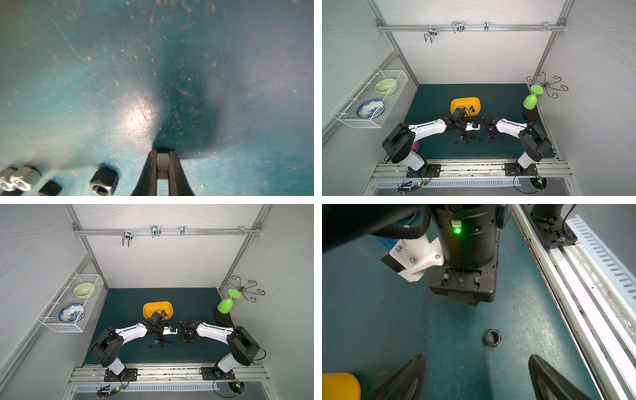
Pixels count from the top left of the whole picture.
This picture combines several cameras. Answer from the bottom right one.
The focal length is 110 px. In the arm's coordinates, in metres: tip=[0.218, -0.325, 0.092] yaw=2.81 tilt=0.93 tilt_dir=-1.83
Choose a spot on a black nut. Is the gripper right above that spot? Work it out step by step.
Black nut: at (493, 338)
Going straight down, the gripper lands at: (482, 359)
Gap right in the image ≈ 0.019 m
Gap up in the image ≈ 0.028 m
Image right, in the arm's axes = (cos(yaw), sin(yaw)) = (cos(2.81), sin(2.81)) = (-0.946, 0.326)
Image up, in the arm's axes = (-sin(yaw), cos(yaw)) = (-0.326, -0.946)
Move = gap right · image right + gap up · image up = 0.019 · (-0.946, 0.326) + 0.028 · (-0.326, -0.946) = (-0.027, -0.020) m
Goal = tip + move = (0.218, -0.325) + (-0.027, -0.020) = (0.191, -0.345) m
Length of the move = √((-0.027)² + (-0.020)²) = 0.034 m
Lined up (within 0.02 m)? 0.034 ≥ 0.02, so no
